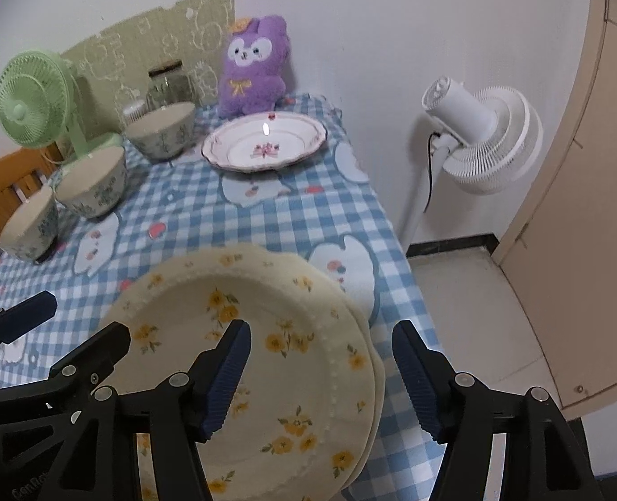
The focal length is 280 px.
Operator: If I'm looking through this camera, how far away is point [342, 477]? (in cm) No need to be exact. Write numbers in words.
Robot: Eleven centimetres
Operator: If I'm looking through this camera, how far away is point [131, 114]? (in cm) No need to be exact. Write numbers in words.
Robot: Forty-four centimetres
Operator: If I'm looking through this camera, how far away is point [252, 423]? (in cm) No need to be exact. Write numbers in words.
Robot: Sixteen centimetres
Operator: If I'm looking through this camera, how far away is point [357, 380]? (in cm) No need to be exact. Write numbers in words.
Robot: Fifteen centimetres
Operator: If I'm looking through this camera, how far away is point [267, 285]? (in cm) No need to be exact. Write numbers in words.
Robot: Nineteen centimetres
Operator: If I'm looking through this camera, how far away is point [154, 127]? (in cm) No need to be exact. Write numbers in words.
Robot: Thirty-nine centimetres
